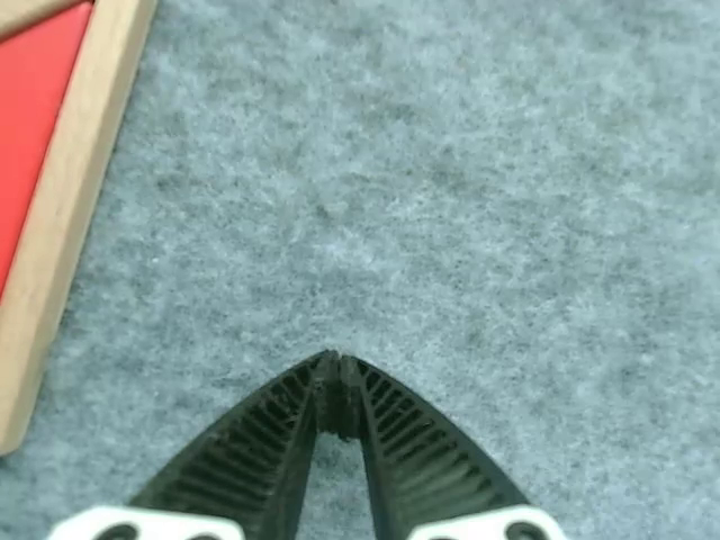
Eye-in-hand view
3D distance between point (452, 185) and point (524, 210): 2.0 centimeters
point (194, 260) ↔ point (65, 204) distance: 3.0 centimeters
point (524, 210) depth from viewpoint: 13.3 centimeters
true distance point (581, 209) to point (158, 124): 11.1 centimeters
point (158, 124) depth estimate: 12.7 centimeters
